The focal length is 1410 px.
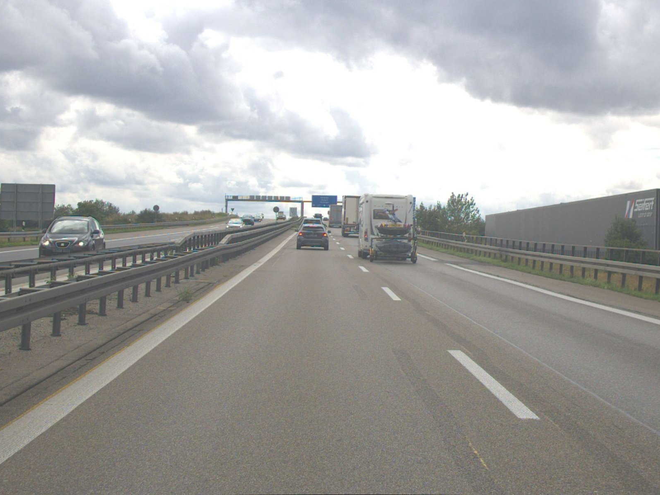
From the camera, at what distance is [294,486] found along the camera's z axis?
324 inches

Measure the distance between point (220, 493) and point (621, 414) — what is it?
4.75 meters

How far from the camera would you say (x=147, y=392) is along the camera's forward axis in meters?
12.6

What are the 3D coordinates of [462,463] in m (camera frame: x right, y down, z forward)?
(0.85, 1.37, 9.02)

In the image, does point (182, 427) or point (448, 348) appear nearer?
point (182, 427)

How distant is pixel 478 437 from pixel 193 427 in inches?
82.6

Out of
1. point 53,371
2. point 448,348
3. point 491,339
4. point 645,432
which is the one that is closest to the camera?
point 645,432

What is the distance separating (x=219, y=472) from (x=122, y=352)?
793cm

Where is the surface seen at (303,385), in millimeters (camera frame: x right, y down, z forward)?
(-243, 1282, 13199)

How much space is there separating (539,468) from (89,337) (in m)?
10.6

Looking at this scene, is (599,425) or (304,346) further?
(304,346)

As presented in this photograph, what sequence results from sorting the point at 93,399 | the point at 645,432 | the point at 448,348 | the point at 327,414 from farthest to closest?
1. the point at 448,348
2. the point at 93,399
3. the point at 327,414
4. the point at 645,432

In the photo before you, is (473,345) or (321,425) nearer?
(321,425)

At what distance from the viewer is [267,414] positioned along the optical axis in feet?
37.2

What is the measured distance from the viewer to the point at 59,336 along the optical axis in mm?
18328

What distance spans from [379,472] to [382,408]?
305 cm

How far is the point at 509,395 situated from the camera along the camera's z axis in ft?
41.8

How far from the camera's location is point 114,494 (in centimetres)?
787

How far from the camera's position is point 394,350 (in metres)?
17.0

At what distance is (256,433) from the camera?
10271 mm

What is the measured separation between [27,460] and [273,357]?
7161 mm

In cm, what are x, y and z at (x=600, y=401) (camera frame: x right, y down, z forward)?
(233, 132, 1219)

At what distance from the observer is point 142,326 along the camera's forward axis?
20558 mm
